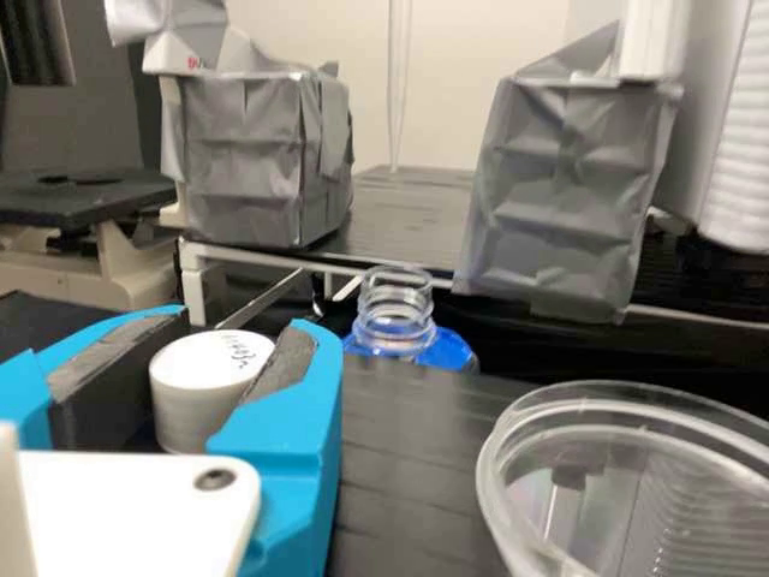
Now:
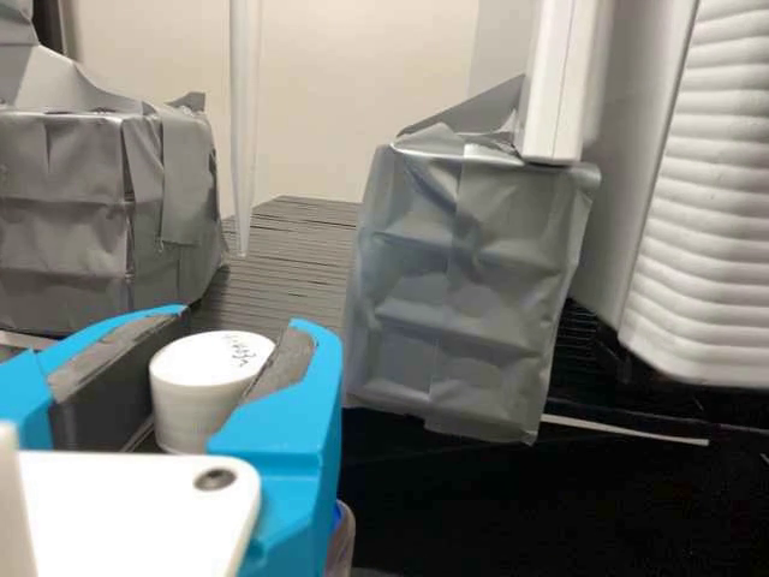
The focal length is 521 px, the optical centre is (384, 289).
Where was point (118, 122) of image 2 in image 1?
[297, 78]
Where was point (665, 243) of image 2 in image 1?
[737, 144]
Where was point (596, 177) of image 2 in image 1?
[679, 91]
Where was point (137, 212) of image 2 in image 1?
[307, 148]
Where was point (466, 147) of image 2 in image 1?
[572, 74]
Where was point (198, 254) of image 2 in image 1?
[339, 190]
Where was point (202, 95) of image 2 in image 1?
[336, 64]
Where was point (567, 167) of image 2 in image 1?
[655, 85]
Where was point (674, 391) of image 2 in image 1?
[751, 290]
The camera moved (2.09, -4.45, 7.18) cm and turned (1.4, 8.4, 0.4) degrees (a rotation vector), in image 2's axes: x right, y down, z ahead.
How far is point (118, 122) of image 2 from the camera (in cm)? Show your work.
Same point in image 1: (297, 78)
Lens distortion: small
Corrected for the turn = (297, 78) rotated by (-1.4, -8.4, -0.4) degrees = (216, 86)
Disparity in x = 216 − 118 = 98 px
Pixels from centre = 216 − 384 = -168 px
Depth = (focal length × move right − pixels from centre × move ahead) / disparity = (521 × 2.09 − (-168) × 7.18) / 98 = (1088.89 − (-1206.24)) / 98 = 2295.13 / 98 = 23.4 cm
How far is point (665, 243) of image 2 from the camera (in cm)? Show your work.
Same point in image 1: (737, 144)
Lens distortion: small
Corrected for the turn = (737, 144) rotated by (-1.4, -8.4, -0.4) degrees = (632, 167)
Disparity in y = 167 − 243 = -76 px
Pixels from centre = 167 − 289 = -122 px
Depth = (focal length × move down − pixels from centre × move ahead) / disparity = (521 × (-4.45) − (-122) × 7.18) / (-76) = (-2318.45 − (-875.96)) / (-76) = -1442.49 / (-76) = 19.0 cm
